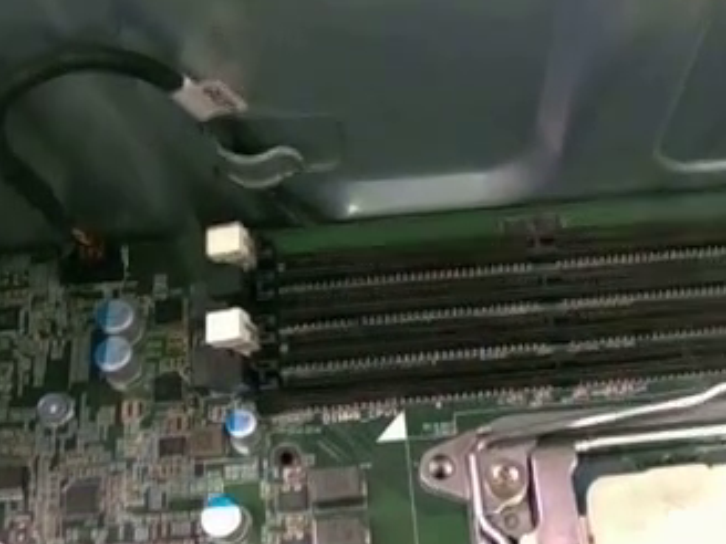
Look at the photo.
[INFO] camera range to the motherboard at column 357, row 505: 17.7 centimeters
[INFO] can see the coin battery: N
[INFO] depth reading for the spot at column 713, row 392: 18.2 centimeters
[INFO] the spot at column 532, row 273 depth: 20.1 centimeters
